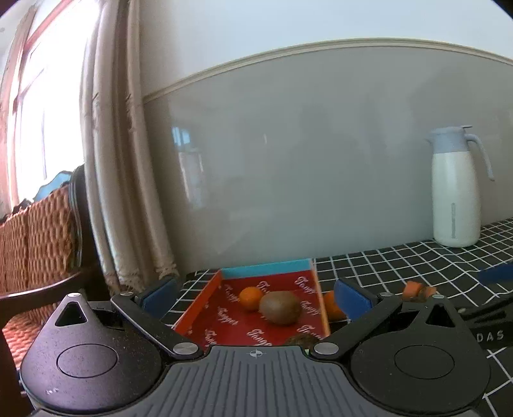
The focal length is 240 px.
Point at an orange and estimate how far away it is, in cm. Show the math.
Location: (251, 298)
Opposite edges: (245, 310), (254, 286)
Apparent size = sqrt((254 - 245)^2 + (310 - 286)^2) = 26 px
Physical size ≈ 4.1 cm
Depth = focal length * physical size / apparent size = 240 * 4.1 / 26 = 37.8 cm
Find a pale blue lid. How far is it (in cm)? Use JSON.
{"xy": [449, 141], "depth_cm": 37.2}
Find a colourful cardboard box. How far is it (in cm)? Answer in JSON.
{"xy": [266, 268], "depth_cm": 42.2}
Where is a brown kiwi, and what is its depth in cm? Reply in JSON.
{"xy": [279, 308], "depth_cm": 30.4}
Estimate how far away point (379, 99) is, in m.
0.496
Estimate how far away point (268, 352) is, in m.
0.060
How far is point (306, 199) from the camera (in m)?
0.581
